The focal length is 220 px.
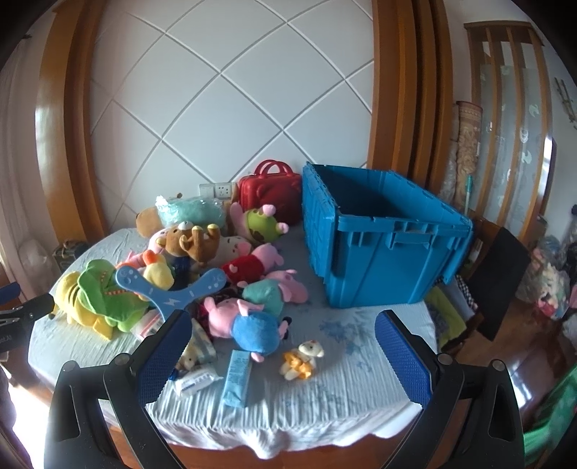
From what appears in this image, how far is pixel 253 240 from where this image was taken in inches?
29.33

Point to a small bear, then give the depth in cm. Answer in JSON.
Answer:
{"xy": [303, 359], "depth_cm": 42.2}

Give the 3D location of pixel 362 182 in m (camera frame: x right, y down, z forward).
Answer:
(0.363, -0.296, 0.983)

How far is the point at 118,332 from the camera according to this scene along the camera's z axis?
441 millimetres

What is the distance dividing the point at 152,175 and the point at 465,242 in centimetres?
130.2

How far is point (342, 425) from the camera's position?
1.085 feet

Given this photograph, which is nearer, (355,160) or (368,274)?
(368,274)

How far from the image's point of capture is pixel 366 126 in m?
1.065

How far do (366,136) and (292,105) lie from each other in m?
0.452

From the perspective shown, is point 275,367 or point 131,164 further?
point 131,164

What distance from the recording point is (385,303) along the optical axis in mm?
585

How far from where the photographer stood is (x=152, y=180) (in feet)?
3.107

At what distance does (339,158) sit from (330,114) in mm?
252

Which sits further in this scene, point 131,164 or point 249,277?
point 131,164

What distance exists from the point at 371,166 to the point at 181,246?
99.4cm

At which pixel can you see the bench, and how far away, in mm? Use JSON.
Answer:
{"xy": [346, 364], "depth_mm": 430}

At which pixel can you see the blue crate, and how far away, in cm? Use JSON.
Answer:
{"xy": [382, 252], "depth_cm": 48.2}

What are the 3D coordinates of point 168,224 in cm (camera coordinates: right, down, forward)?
(-37.3, -6.5, 64.1)

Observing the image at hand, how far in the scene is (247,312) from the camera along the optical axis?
0.450m

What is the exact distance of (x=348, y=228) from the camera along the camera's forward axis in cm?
43.3
